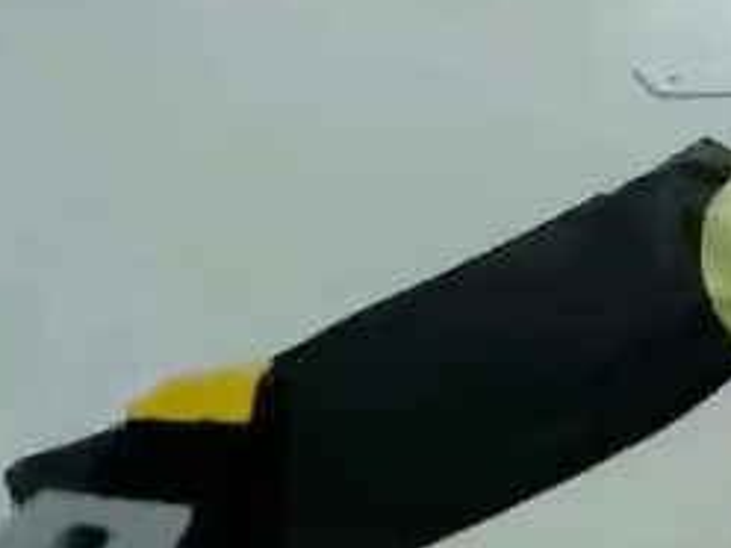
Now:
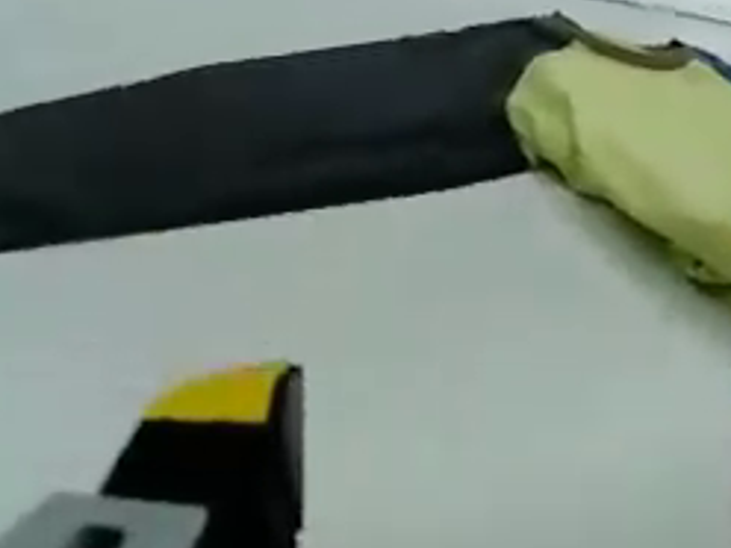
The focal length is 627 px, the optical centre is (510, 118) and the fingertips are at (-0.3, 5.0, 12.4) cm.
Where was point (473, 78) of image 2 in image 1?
[664, 261]
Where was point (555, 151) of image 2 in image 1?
out of view
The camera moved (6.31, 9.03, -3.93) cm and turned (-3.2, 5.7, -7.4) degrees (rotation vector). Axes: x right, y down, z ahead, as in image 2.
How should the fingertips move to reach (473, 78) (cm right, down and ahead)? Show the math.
Same point in image 1: (664, 261)
Lens distortion: small
With the camera's turn undone = (664, 261) rotated by (3.2, -5.7, 7.4) degrees = (581, 237)
Shift in y = 237 - 78 = 159 px
Pixels from centre = 237 - 118 = 119 px
Depth = (focal length * move down - pixels from centre * move ahead) / shift = (627 * 9.03 - 119 * (-3.93)) / 159 = (5661.81 - (-467.67)) / 159 = 6129.48 / 159 = 38.6 cm
Right of the camera = (x - centre x) * depth / focal length = (473 - 510) * 38.6 / 627 = -2.3 cm
Down from the camera = (y - centre y) * depth / focal length = (78 - 118) * 38.6 / 627 = -2.5 cm
Offset = (right, down, depth) - fingertips = (-2.3, -2.5, 38.6) - (-0.3, 5.0, 12.4) = (-2.0, -7.5, 26.2) cm
Is that point where the fingertips would close? no
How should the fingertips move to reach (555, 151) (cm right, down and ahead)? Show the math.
Same point in image 1: out of view, so can't triangulate
Depth by eye: about 32.2 cm
Right of the camera = (x - centre x) * depth / focal length = (555 - 510) * 32.2 / 627 = 2.3 cm
Down from the camera = (y - centre y) * depth / focal length = (151 - 118) * 32.2 / 627 = 1.7 cm
Offset = (right, down, depth) - fingertips = (2.3, 1.7, 32.2) - (-0.3, 5.0, 12.4) = (2.6, -3.3, 19.8) cm
Is that point where the fingertips would close? no
